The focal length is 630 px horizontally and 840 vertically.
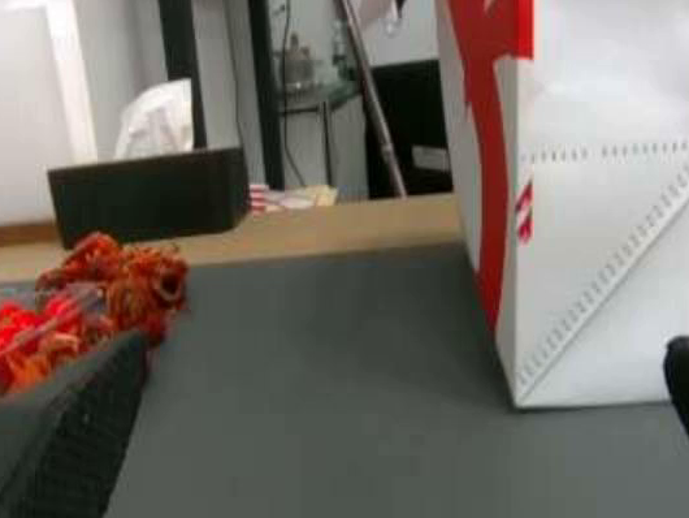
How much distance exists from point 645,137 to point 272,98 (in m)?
1.279

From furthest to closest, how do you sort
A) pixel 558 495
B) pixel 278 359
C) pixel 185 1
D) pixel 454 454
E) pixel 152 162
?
pixel 185 1, pixel 152 162, pixel 278 359, pixel 454 454, pixel 558 495

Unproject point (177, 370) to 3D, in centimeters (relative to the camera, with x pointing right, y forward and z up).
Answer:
(-11.1, 41.4, -5.6)

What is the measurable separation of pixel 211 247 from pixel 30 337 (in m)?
0.323

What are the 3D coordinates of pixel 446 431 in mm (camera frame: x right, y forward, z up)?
(49, 300, -63)

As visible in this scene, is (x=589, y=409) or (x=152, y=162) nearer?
(x=589, y=409)

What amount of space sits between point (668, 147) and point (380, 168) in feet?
8.702

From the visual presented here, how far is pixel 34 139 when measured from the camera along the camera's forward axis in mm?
854

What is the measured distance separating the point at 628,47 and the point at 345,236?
1.397ft

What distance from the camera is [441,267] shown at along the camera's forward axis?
542 mm

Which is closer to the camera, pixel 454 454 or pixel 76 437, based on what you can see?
pixel 76 437

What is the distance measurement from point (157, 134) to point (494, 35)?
0.594 meters

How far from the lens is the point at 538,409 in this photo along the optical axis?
30.5 centimetres

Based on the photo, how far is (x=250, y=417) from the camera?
1.125 feet

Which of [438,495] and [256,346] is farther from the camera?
[256,346]

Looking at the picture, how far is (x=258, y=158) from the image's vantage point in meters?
1.471

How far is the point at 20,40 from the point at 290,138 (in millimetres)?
1046

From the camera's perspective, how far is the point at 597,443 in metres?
0.274

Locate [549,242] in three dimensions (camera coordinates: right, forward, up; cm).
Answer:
(9.4, 29.0, 0.5)

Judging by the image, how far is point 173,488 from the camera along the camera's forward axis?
11.44 inches

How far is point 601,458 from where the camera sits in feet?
0.863

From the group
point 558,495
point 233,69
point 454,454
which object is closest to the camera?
point 558,495

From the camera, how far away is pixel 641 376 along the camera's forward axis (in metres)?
0.296
